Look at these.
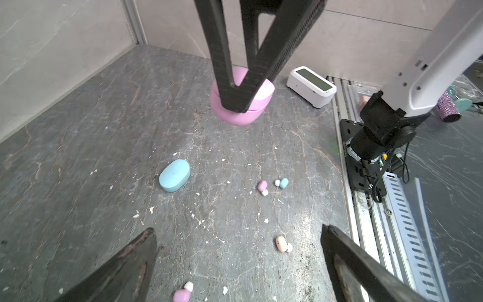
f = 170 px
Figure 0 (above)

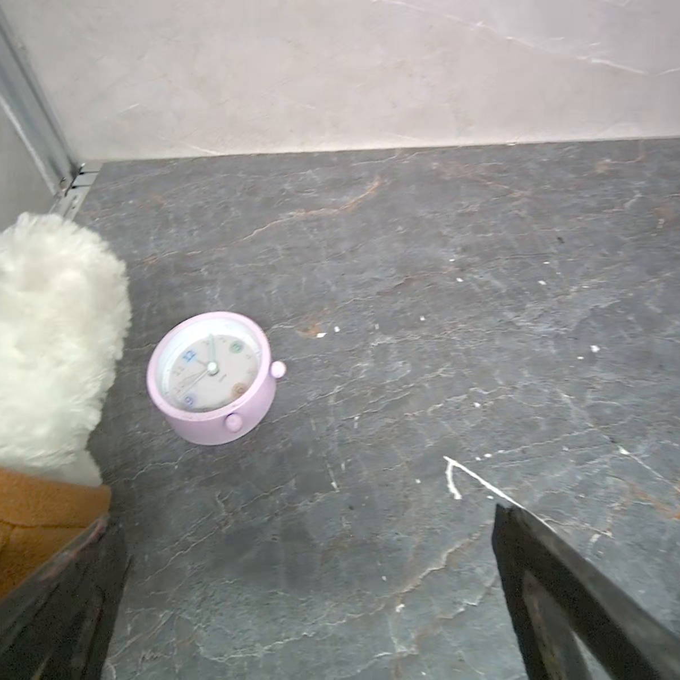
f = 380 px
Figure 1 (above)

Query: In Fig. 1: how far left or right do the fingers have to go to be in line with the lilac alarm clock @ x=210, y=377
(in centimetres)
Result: The left-right offset of the lilac alarm clock @ x=210, y=377 with respect to the end effector is 7.1 cm left.
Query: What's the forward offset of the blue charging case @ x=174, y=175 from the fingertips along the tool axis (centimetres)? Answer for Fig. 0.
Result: The forward offset of the blue charging case @ x=174, y=175 from the gripper's fingertips along the gripper's pointing direction is 19.0 cm.
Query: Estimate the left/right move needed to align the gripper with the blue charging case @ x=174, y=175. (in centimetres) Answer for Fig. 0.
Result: The sideways correction needed to align the end effector with the blue charging case @ x=174, y=175 is 11.9 cm left.
